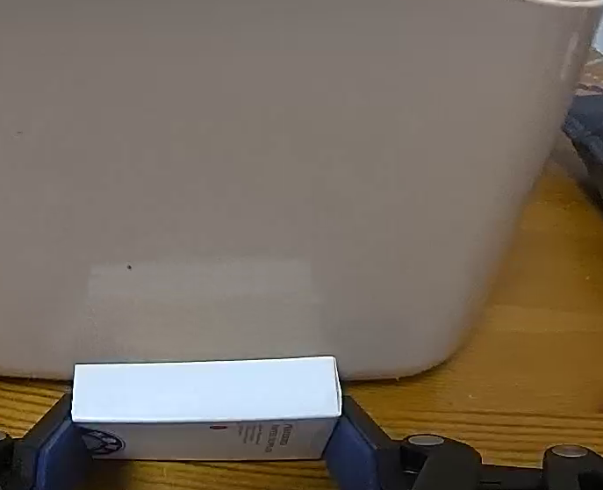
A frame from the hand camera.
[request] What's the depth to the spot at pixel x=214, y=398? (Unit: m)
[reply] 0.127 metres
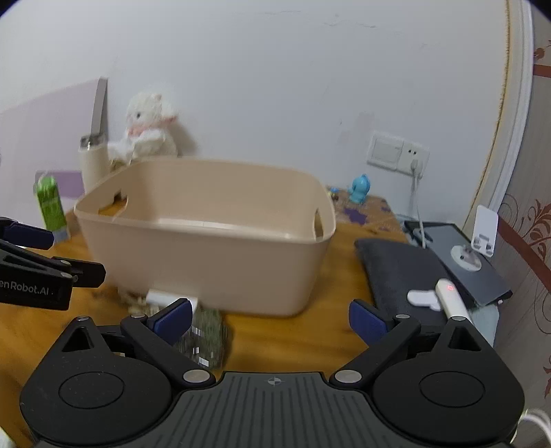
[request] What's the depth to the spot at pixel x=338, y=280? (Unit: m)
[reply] 0.370 metres
